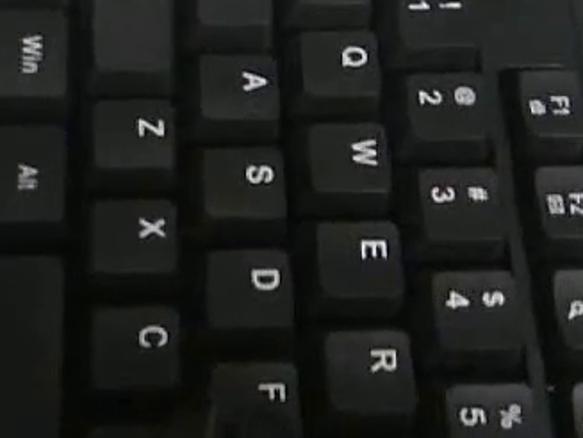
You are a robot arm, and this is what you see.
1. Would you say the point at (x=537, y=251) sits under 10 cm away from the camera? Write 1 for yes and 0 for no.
0
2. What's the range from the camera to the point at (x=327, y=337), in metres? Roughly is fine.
I'd estimate 0.14 m.
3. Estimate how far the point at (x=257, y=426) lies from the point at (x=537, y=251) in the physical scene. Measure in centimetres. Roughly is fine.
Best guess: 7 cm.
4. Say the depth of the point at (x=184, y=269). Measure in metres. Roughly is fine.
Maybe 0.15 m.
